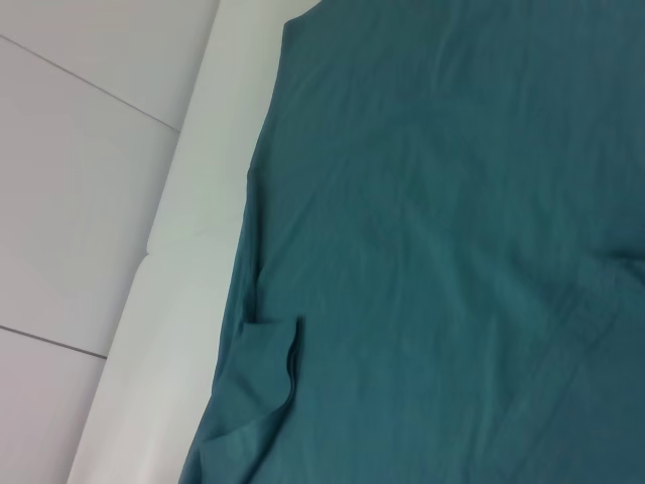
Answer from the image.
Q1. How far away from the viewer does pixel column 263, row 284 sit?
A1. Around 589 millimetres

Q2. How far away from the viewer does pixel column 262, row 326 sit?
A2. Around 547 millimetres

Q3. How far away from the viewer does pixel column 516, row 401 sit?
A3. Around 329 millimetres

